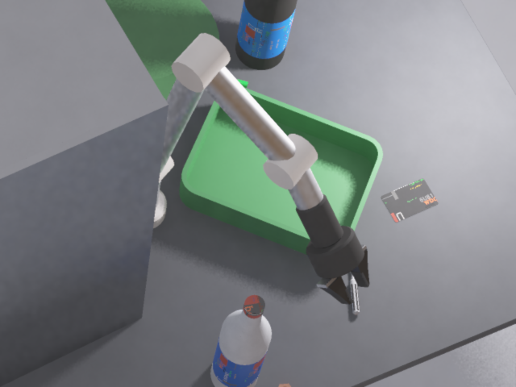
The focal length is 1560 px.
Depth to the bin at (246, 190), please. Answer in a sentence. The depth of the bin at (246, 190) is 2.65m.
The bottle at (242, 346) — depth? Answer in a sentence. The bottle at (242, 346) lies at roughly 2.31m from the camera.
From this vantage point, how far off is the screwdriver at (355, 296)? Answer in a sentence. The screwdriver at (355, 296) appears at a camera distance of 2.57m.
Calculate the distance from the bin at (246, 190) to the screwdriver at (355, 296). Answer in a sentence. The distance from the bin at (246, 190) to the screwdriver at (355, 296) is 0.26m.
